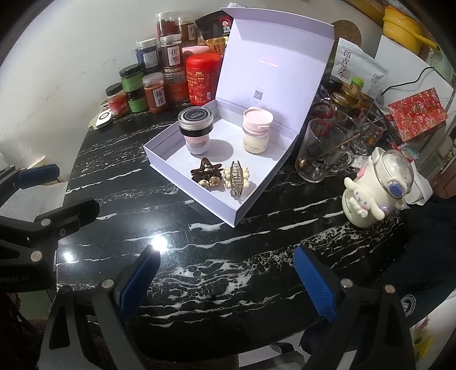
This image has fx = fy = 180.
### With pixel x increasing to the right, is the image centre's x minus the white cartoon bottle @ column 376, row 188's x-coordinate positive or negative?
negative

### After a horizontal mirror of the image, is the pink-lidded cream jar @ column 256, row 129 found to the right or left of the white cartoon bottle @ column 376, row 188?
right

### In pixel coordinates with the origin at the top-left and y increasing downward, which has the larger y value: the white cartoon bottle @ column 376, row 188 or the pink-lidded cream jar @ column 256, row 129?
the white cartoon bottle

### A robot reported the white cartoon bottle @ column 376, row 188 as the less distant object compared with the pink-lidded cream jar @ column 256, row 129. Was that report accurate?
yes

